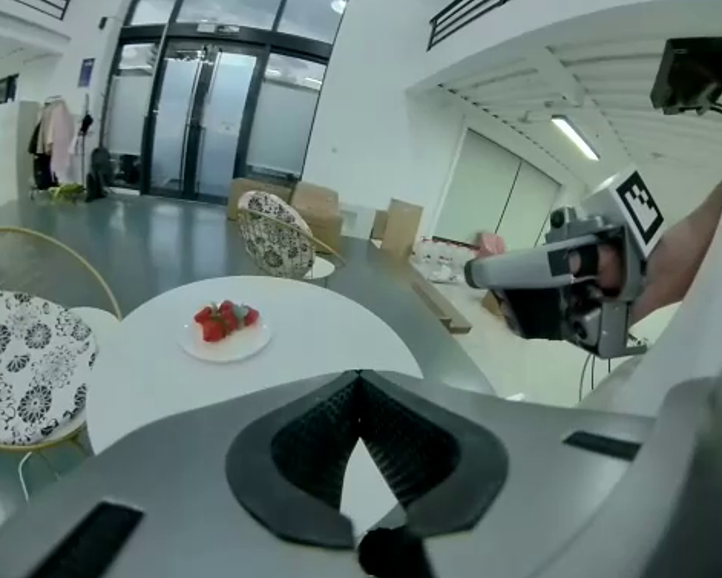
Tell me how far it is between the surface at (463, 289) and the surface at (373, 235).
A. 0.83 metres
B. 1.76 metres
B. 1.76 metres

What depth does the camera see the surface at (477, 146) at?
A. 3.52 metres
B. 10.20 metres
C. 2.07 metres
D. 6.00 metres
A. 3.52 metres

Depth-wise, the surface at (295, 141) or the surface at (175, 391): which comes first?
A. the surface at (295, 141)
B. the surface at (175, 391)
B. the surface at (175, 391)

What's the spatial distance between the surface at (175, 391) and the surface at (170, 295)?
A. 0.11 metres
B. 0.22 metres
B. 0.22 metres

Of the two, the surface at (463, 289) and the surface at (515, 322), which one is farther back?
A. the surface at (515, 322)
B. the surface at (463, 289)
B. the surface at (463, 289)

